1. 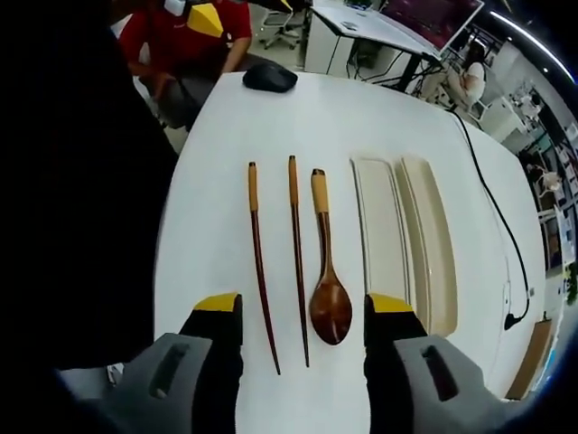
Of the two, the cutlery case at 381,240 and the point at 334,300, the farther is the cutlery case at 381,240.
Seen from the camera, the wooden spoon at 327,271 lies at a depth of 18 cm.
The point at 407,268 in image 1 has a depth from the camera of 19 cm.
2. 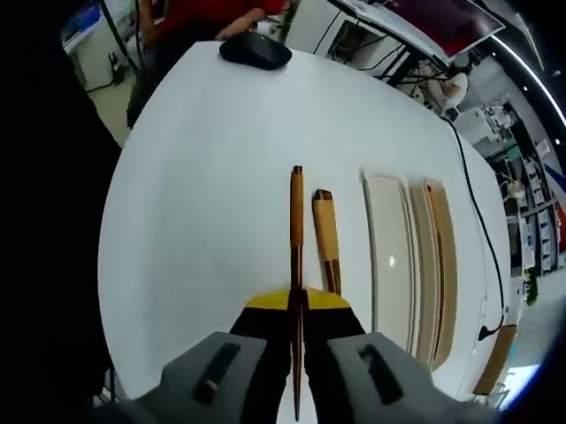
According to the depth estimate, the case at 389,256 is 15 cm from the camera.
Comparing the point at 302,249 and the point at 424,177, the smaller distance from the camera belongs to the point at 302,249.
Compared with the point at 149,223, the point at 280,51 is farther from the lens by 8 cm.
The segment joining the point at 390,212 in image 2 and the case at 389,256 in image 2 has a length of 4 cm.
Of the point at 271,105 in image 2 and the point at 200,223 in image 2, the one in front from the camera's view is the point at 200,223 in image 2.
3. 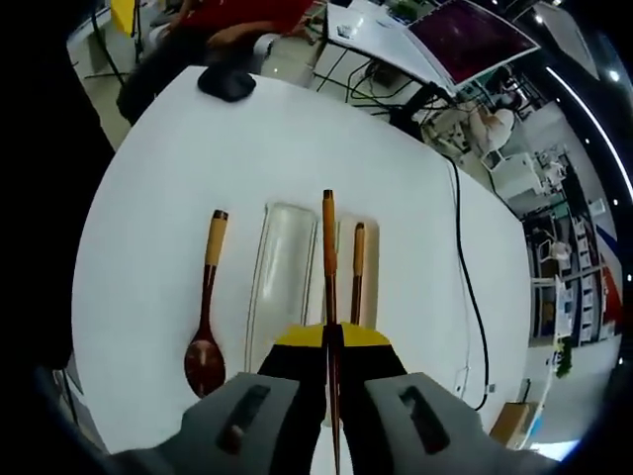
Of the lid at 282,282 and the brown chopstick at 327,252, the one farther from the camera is the lid.
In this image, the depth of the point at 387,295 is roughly 24 cm.
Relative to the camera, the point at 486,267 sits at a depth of 37 cm.
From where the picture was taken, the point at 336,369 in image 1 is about 15 cm away.
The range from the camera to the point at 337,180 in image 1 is 22 cm.
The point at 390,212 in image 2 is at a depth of 17 cm.
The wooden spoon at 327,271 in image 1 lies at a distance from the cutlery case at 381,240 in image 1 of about 7 cm.
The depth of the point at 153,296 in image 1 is 15 cm.
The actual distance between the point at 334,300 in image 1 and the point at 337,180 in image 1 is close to 14 cm.
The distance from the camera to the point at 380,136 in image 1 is 26 cm.
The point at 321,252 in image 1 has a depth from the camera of 19 cm.
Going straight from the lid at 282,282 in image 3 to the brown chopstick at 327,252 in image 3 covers 9 cm.
